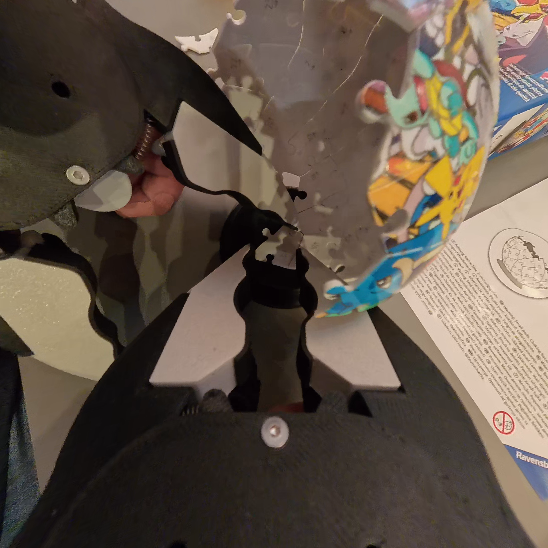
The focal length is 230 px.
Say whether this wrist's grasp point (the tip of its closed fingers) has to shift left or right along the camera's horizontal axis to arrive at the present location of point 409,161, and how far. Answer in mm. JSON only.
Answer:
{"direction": "right", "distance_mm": 28}

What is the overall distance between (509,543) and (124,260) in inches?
7.72

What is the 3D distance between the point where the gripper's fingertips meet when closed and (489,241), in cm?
15.3

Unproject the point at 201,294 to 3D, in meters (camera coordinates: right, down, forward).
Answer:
(-0.030, 0.008, 0.095)

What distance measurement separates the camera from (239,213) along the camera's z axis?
165 millimetres

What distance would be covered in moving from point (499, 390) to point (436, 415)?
13.0 cm

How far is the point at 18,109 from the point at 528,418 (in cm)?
26.5

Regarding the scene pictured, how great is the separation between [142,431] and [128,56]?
11.2 centimetres

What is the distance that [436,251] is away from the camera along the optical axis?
6.3 cm

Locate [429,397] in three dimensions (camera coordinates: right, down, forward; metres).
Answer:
(0.041, 0.032, 0.060)

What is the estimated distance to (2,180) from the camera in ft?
0.223

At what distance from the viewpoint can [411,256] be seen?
0.060m

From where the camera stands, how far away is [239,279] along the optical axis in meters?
0.104

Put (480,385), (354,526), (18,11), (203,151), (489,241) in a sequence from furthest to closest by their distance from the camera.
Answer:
(489,241) > (480,385) > (203,151) > (18,11) > (354,526)

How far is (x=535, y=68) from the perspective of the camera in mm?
138

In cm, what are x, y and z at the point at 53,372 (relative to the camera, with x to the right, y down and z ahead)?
(-13.4, 6.0, 14.0)

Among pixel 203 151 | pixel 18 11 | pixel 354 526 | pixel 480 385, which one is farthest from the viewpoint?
pixel 480 385

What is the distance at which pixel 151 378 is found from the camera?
0.210 feet

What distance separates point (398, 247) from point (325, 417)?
0.143 feet

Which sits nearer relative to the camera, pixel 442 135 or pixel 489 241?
pixel 442 135

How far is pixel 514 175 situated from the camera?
0.178 m

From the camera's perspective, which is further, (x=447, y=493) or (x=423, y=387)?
(x=423, y=387)

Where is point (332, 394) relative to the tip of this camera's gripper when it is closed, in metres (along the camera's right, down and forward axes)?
(0.015, 0.046, -0.093)

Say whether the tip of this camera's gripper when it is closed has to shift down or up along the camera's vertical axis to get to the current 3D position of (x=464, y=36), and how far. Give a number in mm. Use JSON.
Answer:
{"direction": "up", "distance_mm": 33}

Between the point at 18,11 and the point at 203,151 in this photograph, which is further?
the point at 203,151

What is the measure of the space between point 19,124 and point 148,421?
0.090m

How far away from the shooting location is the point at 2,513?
146 mm
